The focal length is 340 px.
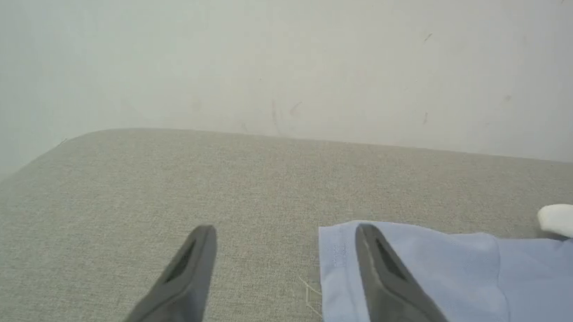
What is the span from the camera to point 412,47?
554 mm

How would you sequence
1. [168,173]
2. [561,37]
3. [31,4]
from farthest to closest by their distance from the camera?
[31,4], [561,37], [168,173]

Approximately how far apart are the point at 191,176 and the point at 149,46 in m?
0.35

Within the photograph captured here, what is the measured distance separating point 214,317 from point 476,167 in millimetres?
336

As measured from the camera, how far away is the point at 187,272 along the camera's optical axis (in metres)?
0.08

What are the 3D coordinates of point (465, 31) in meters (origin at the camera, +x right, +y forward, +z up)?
(0.273, 0.531, 0.198)

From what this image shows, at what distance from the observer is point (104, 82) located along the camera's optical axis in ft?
2.13

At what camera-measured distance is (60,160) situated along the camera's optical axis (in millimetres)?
417

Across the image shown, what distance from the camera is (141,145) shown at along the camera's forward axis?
1.473 feet

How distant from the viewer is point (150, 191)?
336 mm

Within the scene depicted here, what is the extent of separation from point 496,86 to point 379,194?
1.249 feet

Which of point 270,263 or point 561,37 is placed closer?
point 270,263

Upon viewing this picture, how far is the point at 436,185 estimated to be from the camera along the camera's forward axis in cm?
34.8

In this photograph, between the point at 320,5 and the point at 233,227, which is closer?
the point at 233,227

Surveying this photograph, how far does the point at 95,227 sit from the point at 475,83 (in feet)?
1.88

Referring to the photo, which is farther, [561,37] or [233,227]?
[561,37]

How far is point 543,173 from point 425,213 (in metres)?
0.21

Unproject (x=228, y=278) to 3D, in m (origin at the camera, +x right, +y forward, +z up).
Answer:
(-0.040, 0.233, -0.081)

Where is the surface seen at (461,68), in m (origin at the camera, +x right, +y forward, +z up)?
(0.280, 0.557, 0.149)

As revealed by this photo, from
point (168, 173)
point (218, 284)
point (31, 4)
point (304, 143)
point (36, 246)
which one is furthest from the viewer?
point (31, 4)

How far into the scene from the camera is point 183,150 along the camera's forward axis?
1.402 feet

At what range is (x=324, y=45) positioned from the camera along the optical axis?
0.57m

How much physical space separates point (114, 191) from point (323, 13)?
1.309ft
